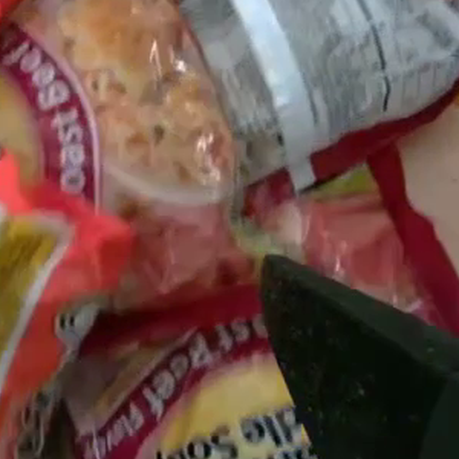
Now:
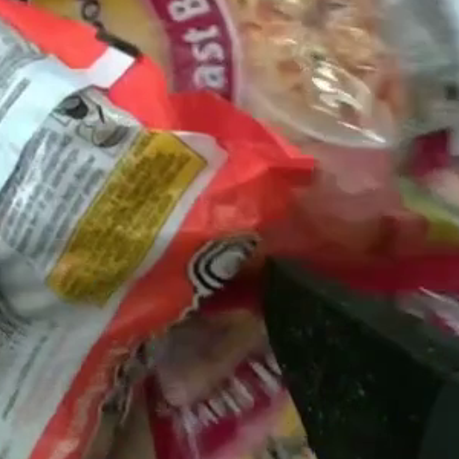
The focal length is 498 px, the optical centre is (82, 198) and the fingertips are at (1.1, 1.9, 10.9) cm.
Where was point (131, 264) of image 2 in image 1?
[10, 327]
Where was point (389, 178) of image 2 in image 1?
[220, 225]
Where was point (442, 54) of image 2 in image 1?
[266, 111]
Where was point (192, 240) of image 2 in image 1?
[54, 303]
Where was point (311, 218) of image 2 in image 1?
[163, 265]
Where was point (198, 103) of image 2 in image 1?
[47, 190]
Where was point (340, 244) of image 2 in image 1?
[194, 282]
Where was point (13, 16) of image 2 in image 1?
out of view
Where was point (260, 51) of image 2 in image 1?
[112, 129]
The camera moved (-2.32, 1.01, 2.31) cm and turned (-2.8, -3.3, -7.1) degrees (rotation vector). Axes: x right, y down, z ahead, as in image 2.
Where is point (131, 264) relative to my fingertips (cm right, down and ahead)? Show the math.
Match in image 1: (10, 327)
Lens distortion: small
Corrected for the turn = (10, 327) rotated by (2.8, 3.3, 7.1) degrees = (26, 293)
Shift in x = 26 - 131 = -105 px
Pixels from centre = 26 - 82 = -56 px
Depth = (focal length * move right - pixels from centre * move ahead) / shift = (498 * (-2.32) - (-56) * 2.31) / (-105) = (-1155.36 - (-129.36)) / (-105) = -1026 / (-105) = 9.8 cm
Right of the camera = (x - centre x) * depth / focal length = (131 - 82) * 9.8 / 498 = 1.0 cm
Down from the camera = (y - centre y) * depth / focal length = (264 - 198) * 9.8 / 498 = 1.3 cm
Offset = (right, down, depth) - fingertips = (1.0, 1.3, 9.8) - (1.1, 1.9, 10.9) = (-0.1, -0.6, -1.1) cm
Would the fingertips close on that exact spot? yes
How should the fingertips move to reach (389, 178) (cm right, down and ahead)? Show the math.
Match in image 1: (220, 225)
Lens distortion: small
Corrected for the turn = (220, 225) rotated by (2.8, 3.3, 7.1) degrees = (248, 220)
Shift in x = 248 - 389 = -141 px
Pixels from centre = 248 - 82 = 166 px
Depth = (focal length * move right - pixels from centre * move ahead) / shift = (498 * (-2.32) - 166 * 2.31) / (-141) = (-1155.36 - 383.46) / (-141) = -1538.82 / (-141) = 10.9 cm
Right of the camera = (x - centre x) * depth / focal length = (389 - 82) * 10.9 / 498 = 6.7 cm
Down from the camera = (y - centre y) * depth / focal length = (178 - 198) * 10.9 / 498 = -0.4 cm
Offset = (right, down, depth) - fingertips = (6.7, -0.4, 10.9) - (1.1, 1.9, 10.9) = (5.6, -2.3, 0.0) cm
Would the fingertips close on that exact spot? no
